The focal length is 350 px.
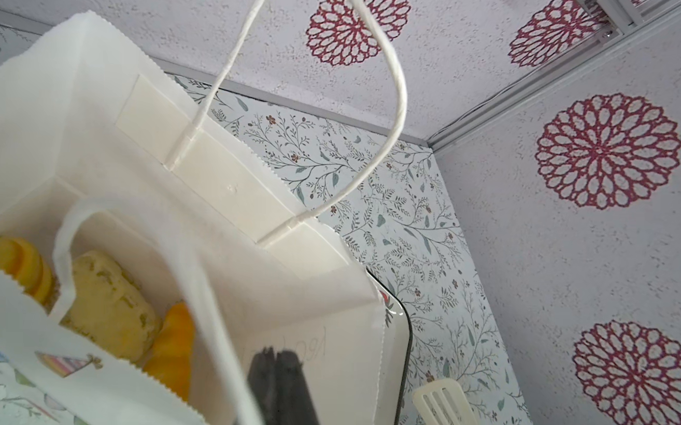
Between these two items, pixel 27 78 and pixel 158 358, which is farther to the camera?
pixel 158 358

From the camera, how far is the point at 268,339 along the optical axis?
28.3cm

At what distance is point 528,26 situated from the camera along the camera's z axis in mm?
687

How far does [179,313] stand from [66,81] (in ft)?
0.732

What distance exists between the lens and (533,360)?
33.35 inches

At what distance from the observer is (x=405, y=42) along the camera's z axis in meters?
0.629

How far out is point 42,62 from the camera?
0.449 feet

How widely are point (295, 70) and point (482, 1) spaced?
327 mm

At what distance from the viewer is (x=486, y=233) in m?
0.921

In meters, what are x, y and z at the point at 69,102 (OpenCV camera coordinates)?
(-0.158, -0.060, 0.172)

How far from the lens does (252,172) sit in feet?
0.628

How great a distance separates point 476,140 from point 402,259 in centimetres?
41.6

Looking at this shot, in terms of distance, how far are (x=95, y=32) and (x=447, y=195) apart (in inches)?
33.23

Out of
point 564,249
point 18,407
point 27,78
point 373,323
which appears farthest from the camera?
point 564,249

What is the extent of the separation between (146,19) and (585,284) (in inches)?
35.34

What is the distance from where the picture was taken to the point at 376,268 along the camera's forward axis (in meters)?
0.638

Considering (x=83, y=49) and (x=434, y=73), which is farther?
(x=434, y=73)

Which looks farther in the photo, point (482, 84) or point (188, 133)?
point (482, 84)

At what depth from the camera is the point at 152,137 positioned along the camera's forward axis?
0.182m

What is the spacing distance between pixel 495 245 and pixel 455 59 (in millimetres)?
420

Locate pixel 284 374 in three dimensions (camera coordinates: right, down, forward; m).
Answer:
(-0.015, 0.036, 0.087)

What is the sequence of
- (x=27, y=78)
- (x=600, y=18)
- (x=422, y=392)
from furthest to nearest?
1. (x=600, y=18)
2. (x=422, y=392)
3. (x=27, y=78)

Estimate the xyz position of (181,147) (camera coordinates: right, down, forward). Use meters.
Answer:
(-0.087, -0.033, 0.175)
